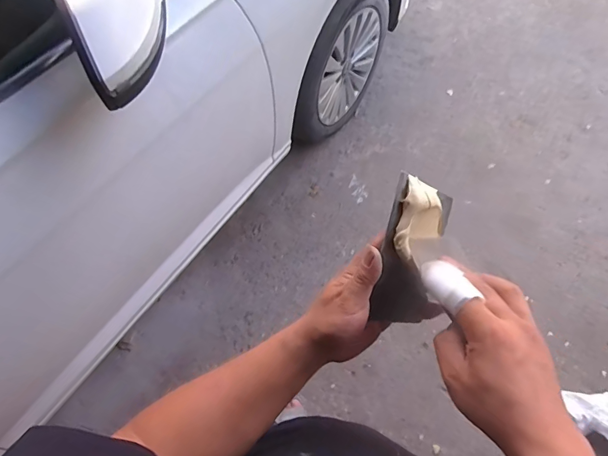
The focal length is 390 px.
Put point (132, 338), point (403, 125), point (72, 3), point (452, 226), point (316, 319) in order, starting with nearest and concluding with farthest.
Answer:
point (316, 319) → point (72, 3) → point (132, 338) → point (452, 226) → point (403, 125)

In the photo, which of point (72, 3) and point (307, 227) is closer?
point (72, 3)

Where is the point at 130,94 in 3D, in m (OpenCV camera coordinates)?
(-0.253, -0.196, 0.580)

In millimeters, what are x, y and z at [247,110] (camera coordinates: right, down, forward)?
(-150, -317, 1060)

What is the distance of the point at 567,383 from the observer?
1.33m

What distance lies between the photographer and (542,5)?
211.3cm

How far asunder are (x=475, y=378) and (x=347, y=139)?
1543 millimetres

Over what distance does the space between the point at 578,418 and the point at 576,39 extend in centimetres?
172.2

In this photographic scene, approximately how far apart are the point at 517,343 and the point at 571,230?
153.1cm

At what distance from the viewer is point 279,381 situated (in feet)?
1.20

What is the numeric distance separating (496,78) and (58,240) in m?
1.88

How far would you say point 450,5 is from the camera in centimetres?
208.3

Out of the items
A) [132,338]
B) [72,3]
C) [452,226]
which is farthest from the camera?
[452,226]

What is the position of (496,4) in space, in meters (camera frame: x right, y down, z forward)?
(1.024, -1.184, 2.068)

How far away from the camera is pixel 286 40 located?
104.5 cm

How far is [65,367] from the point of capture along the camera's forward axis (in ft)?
3.28

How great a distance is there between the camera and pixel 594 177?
5.273 ft

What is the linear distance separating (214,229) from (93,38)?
0.79 m

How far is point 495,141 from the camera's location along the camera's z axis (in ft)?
5.53

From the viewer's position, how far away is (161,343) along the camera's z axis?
141.3 centimetres

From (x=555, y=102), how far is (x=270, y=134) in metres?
1.37

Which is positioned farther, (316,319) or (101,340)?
(101,340)
